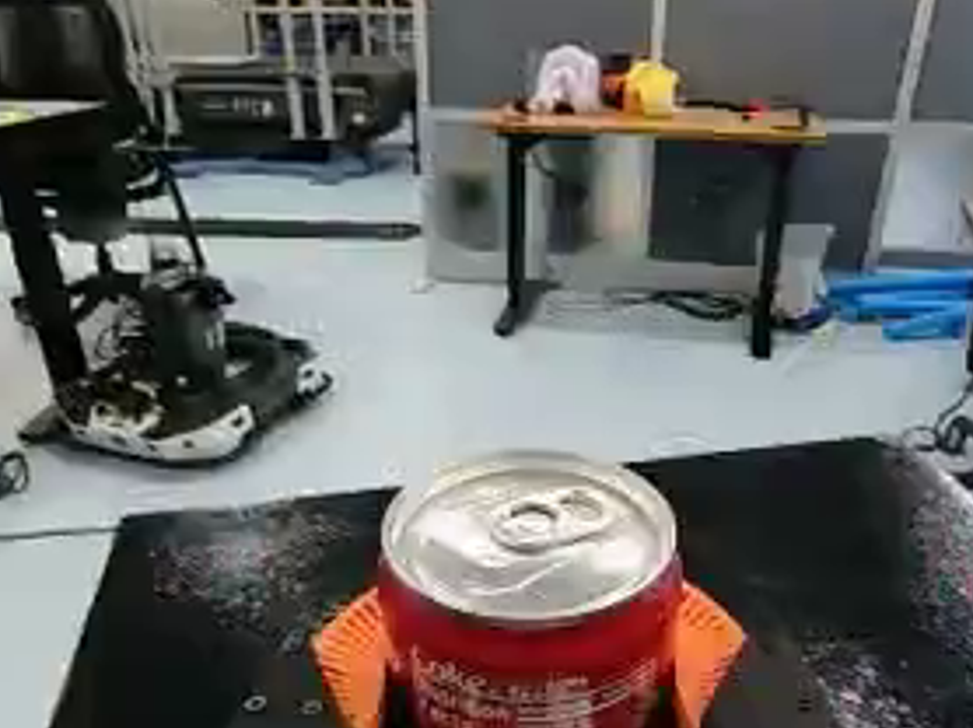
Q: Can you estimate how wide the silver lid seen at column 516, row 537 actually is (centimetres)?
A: 6
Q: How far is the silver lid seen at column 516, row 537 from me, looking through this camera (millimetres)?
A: 165
